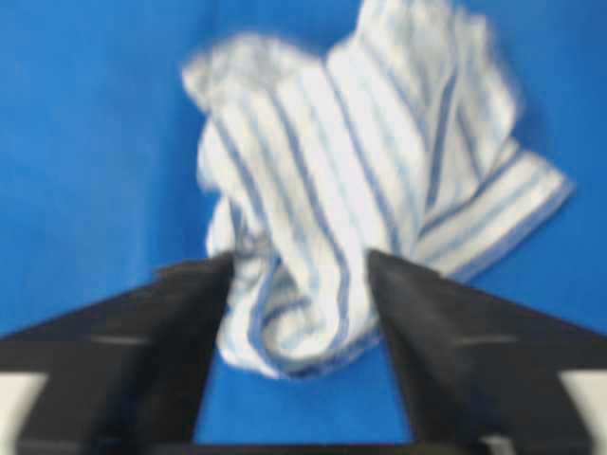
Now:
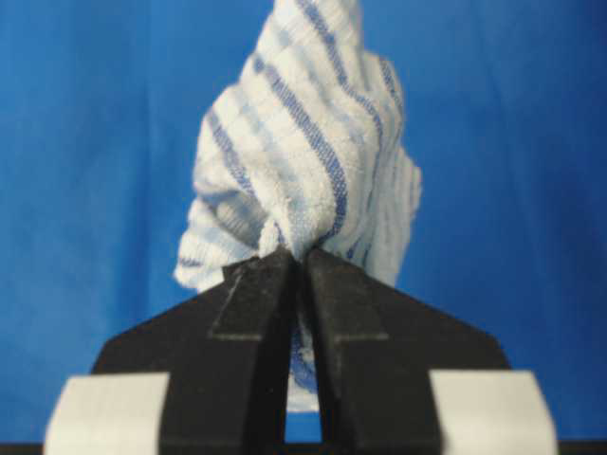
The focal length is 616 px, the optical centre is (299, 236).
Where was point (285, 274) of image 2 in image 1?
on the gripper
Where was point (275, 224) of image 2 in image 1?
moved
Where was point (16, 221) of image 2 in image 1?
[48, 42]
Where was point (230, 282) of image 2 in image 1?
on the gripper
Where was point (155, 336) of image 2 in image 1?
on the gripper
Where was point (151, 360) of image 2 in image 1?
on the gripper
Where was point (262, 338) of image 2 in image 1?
on the gripper
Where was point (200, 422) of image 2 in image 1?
on the gripper
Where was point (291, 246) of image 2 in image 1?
moved
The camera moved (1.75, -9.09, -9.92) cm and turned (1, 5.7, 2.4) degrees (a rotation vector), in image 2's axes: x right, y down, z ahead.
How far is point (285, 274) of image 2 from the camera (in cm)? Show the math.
Match in image 1: it moves with the camera, so can't triangulate
Depth by eye ≈ 12.5 cm
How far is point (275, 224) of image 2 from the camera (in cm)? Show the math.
Match in image 1: it moved, so can't triangulate
Depth by eye ≈ 14.0 cm
